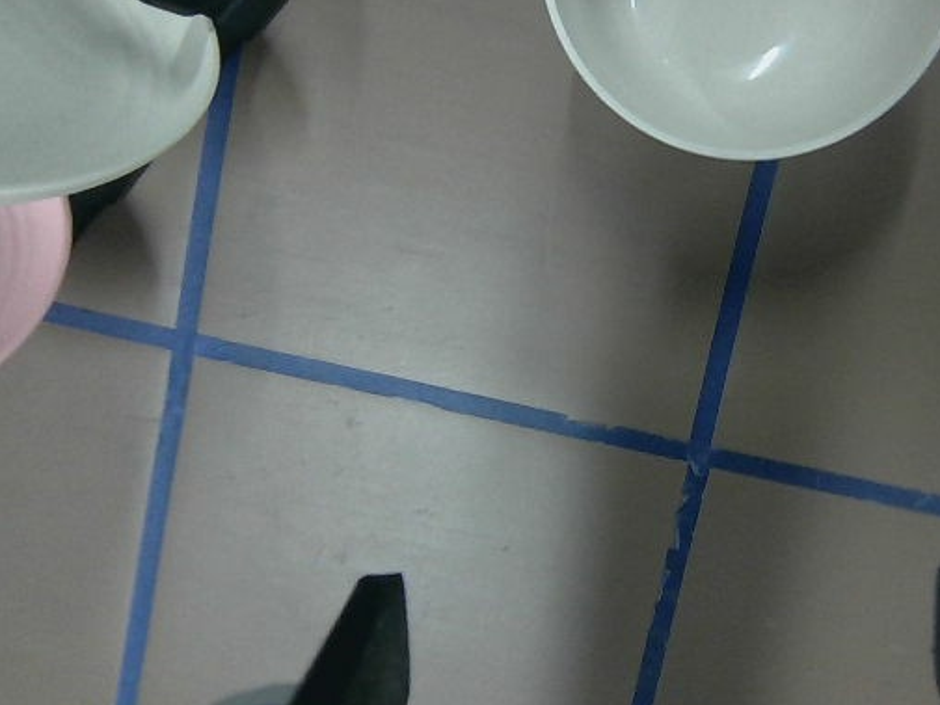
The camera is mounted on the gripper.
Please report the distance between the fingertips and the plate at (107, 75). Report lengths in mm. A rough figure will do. 295
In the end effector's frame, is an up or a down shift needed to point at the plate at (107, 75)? up
